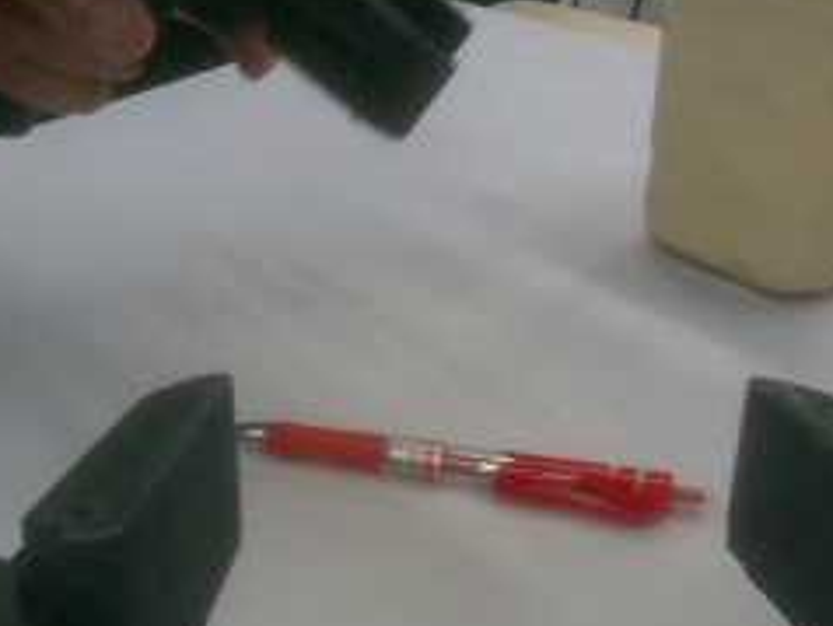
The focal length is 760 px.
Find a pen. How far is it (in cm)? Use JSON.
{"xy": [621, 494], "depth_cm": 21.2}
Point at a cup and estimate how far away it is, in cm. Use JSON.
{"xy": [817, 61], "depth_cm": 22.7}
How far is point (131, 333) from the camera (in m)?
0.304
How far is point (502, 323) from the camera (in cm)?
29.0
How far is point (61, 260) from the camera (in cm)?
35.3
